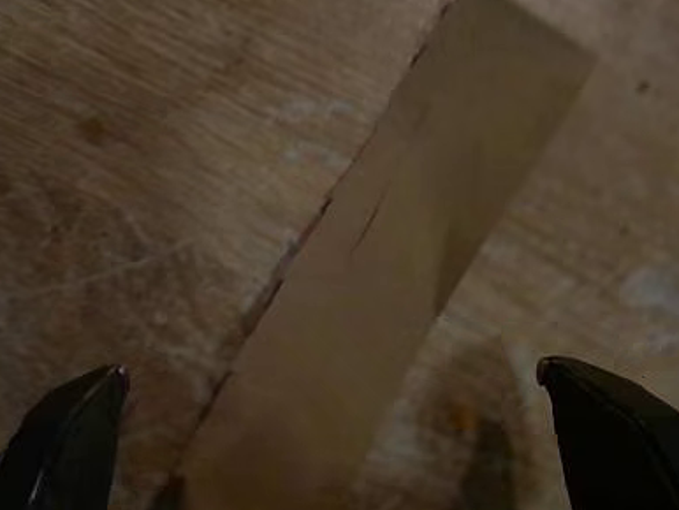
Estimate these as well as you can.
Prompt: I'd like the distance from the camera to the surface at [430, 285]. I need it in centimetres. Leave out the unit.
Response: 12.0

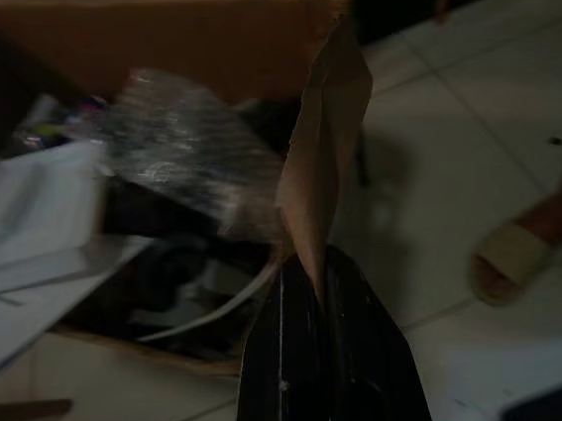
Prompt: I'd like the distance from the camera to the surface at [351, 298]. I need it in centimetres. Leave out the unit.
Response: 7.8

